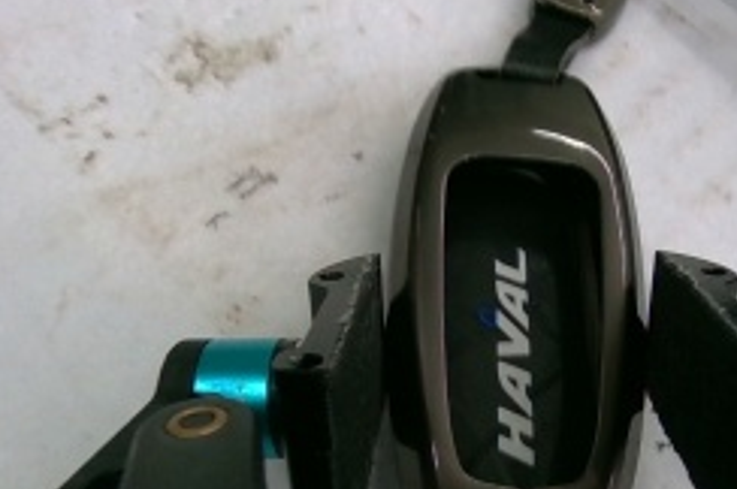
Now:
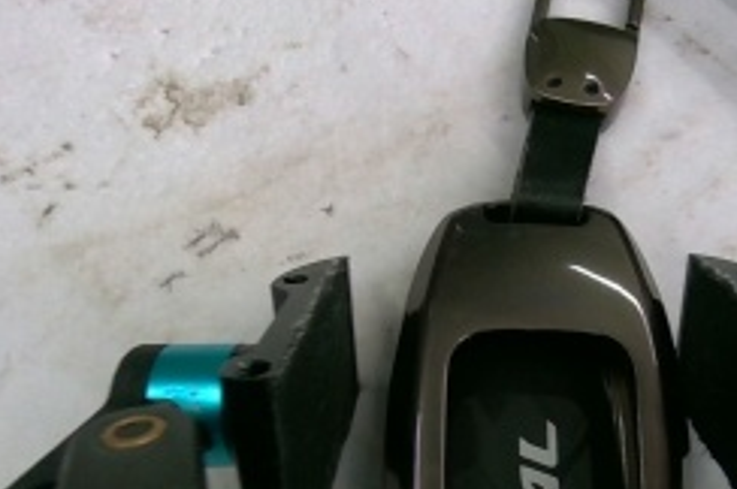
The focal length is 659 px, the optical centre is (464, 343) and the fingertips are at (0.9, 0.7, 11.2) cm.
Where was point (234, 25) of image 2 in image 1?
out of view
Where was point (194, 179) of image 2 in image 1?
[229, 128]
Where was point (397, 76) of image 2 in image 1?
[411, 38]
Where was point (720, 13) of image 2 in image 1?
out of view
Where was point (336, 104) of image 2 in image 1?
[358, 61]
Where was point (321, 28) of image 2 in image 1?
out of view
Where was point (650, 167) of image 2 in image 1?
[642, 119]
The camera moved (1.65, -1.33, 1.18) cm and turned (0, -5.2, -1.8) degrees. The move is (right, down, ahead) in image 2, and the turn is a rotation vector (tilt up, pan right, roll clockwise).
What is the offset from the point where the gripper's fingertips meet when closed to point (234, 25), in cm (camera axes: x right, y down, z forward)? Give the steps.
In image 1: out of view, so can't triangulate
Estimated depth ≈ 13.3 cm
Right of the camera = (x − centre x) × depth / focal length = (234 − 464) × 13.3 / 659 = -4.6 cm
Down from the camera = (y − centre y) × depth / focal length = (25 − 343) × 13.3 / 659 = -6.4 cm
From the fingertips = (right, down, depth) − fingertips = (-4.6, -6.4, 13.3) − (0.9, 0.7, 11.2) = (-5.5, -7.1, 2.1) cm
Would closing now pinch that exact spot? no
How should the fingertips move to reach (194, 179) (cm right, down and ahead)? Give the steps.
In image 1: (229, 128)
Lens distortion: small
Corrected for the turn = (229, 128) rotated by (0, 5.2, 1.8) degrees = (301, 128)
Disparity in x = 301 − 194 = 107 px
Pixels from centre = 301 − 464 = -163 px
Depth = (focal length × move right − pixels from centre × move ahead) / disparity = (659 × 1.65 − (-163) × 1.18) / 107 = (1087.35 − (-192.34)) / 107 = 1279.69 / 107 = 12.0 cm
Right of the camera = (x − centre x) × depth / focal length = (194 − 464) × 12.0 / 659 = -4.9 cm
Down from the camera = (y − centre y) × depth / focal length = (179 − 343) × 12.0 / 659 = -3.0 cm
From the fingertips = (right, down, depth) − fingertips = (-4.9, -3.0, 12.0) − (0.9, 0.7, 11.2) = (-5.8, -3.7, 0.8) cm
Would closing now pinch that exact spot? no
